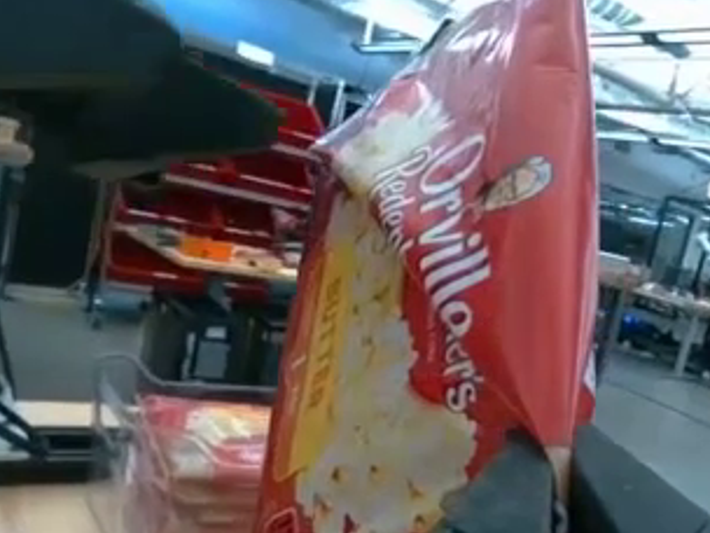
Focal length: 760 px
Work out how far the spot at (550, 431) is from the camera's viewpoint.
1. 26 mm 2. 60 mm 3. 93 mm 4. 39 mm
3
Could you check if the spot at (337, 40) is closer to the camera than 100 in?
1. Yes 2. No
2
